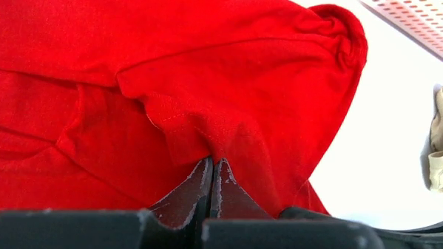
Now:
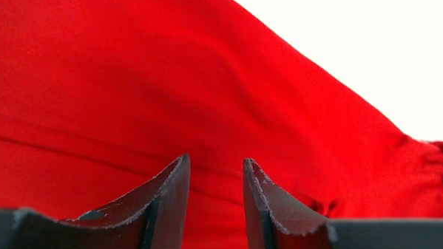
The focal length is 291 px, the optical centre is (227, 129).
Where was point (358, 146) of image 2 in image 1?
[149, 6]
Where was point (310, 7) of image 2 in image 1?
out of view
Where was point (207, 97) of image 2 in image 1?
out of view
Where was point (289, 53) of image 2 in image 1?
out of view
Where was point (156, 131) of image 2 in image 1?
out of view
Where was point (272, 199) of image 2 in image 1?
on the gripper
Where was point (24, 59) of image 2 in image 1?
out of view
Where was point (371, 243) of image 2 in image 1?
on the gripper
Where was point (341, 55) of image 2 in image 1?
out of view
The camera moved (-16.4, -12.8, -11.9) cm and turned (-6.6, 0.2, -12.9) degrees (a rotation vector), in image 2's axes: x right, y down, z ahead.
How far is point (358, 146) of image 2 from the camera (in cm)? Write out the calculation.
Match in image 1: (149, 6)
Lens distortion: small
With the camera's turn undone = (149, 6) rotated by (6.6, -0.2, 12.9) degrees = (178, -51)
Disparity in y = -51 − 146 = -197 px
Pixels from centre = -51 − 129 = -180 px
Depth = (focal length × move down − pixels from centre × move ahead) / disparity = (291 × (-12.8) − (-180) × (-11.9)) / (-197) = (-3724.8 − 2142) / (-197) = -5866.8 / (-197) = 29.8 cm
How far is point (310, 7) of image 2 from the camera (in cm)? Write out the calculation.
Match in image 1: out of view, so can't triangulate
Estimated depth ≈ 23.6 cm
